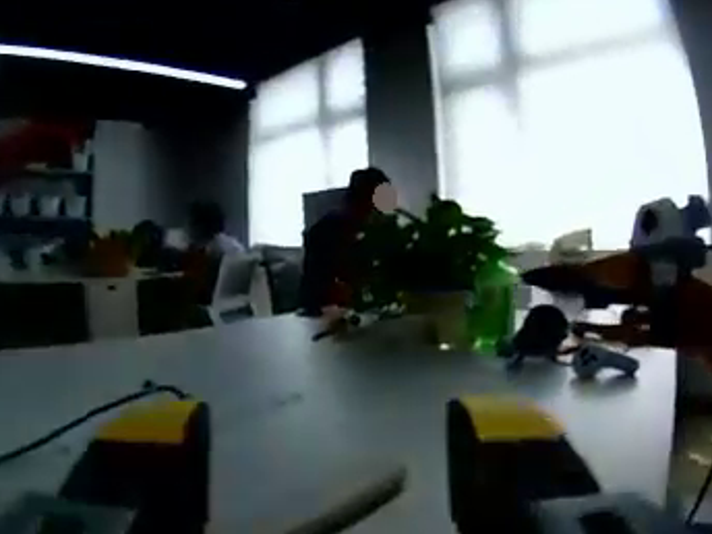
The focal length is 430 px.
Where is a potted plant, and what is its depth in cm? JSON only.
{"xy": [427, 261], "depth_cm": 106.3}
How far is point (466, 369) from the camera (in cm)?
78.1
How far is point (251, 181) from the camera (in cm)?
467.4
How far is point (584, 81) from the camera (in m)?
2.204
